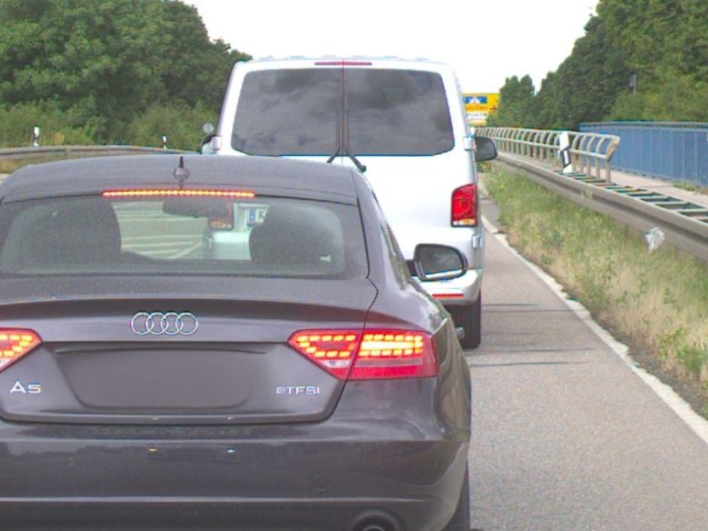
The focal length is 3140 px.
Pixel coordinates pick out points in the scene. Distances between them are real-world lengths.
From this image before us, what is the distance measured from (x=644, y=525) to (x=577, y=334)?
1070 cm

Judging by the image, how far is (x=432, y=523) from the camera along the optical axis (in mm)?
8930

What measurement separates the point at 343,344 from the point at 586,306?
1729 centimetres

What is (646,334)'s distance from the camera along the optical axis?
22160mm

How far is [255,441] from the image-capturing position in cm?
880

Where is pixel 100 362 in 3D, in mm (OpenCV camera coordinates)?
(-711, 270, 8848)

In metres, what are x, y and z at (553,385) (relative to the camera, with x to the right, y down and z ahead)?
(1.16, 0.69, 18.26)

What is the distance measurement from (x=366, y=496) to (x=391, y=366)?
15.1 inches

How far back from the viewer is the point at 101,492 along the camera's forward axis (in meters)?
8.76

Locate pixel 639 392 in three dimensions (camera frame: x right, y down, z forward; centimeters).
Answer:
(162, 72, 1785)

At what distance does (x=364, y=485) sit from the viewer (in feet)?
28.8

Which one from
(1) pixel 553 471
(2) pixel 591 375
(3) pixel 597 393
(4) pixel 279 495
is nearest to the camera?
(4) pixel 279 495

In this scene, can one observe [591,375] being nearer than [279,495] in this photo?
No

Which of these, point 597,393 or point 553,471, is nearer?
point 553,471

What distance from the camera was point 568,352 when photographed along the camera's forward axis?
2078cm

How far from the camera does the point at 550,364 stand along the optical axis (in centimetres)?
1971

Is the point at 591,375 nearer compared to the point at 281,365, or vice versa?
the point at 281,365

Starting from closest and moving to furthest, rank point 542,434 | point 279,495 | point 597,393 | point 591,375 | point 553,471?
1. point 279,495
2. point 553,471
3. point 542,434
4. point 597,393
5. point 591,375

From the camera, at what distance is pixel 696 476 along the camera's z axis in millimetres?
13663

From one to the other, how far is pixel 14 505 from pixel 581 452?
617cm

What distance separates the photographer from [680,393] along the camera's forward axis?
58.2 ft

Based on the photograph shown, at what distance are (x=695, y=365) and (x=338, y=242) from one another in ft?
32.5

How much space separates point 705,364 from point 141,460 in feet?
33.4
